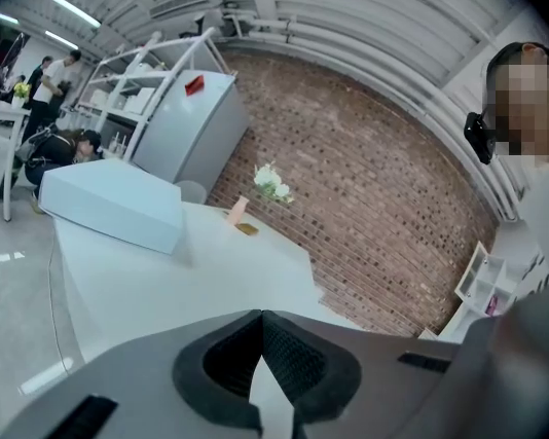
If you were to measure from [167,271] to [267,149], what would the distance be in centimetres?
143.3

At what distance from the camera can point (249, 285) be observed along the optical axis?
309 millimetres

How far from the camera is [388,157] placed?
1281 millimetres

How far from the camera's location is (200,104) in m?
0.844

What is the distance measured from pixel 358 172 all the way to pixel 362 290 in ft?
3.644

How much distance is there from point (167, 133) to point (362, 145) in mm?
1621

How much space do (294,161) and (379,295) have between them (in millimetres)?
1542

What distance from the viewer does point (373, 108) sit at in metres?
1.278

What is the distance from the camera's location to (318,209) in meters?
1.375

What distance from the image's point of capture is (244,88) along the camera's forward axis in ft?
4.675

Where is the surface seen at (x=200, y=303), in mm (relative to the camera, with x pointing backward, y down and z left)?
(-187, 120, 104)

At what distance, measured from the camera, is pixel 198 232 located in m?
0.398

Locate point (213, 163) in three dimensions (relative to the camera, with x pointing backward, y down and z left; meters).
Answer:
(-1.216, -0.476, 0.505)

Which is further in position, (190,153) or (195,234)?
(190,153)

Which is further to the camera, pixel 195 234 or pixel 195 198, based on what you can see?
pixel 195 198

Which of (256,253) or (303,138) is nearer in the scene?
(256,253)

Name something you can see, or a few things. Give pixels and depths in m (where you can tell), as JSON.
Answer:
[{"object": "pink vase", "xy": [238, 211], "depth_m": 0.678}, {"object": "worktop", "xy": [185, 281], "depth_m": 0.208}, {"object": "white box", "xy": [113, 205]}]

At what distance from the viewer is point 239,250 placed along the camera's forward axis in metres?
0.458
